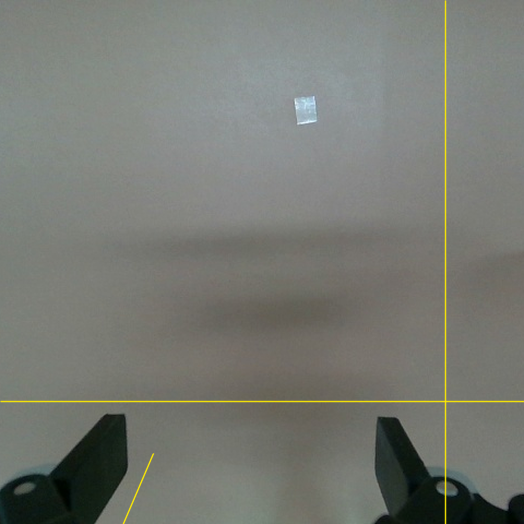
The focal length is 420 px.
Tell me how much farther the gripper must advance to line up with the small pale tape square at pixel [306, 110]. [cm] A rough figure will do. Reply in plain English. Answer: About 37 cm, forward only.
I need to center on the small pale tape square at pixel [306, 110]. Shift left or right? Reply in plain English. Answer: Right!
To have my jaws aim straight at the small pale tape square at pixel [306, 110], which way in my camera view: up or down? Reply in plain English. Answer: Should be up.
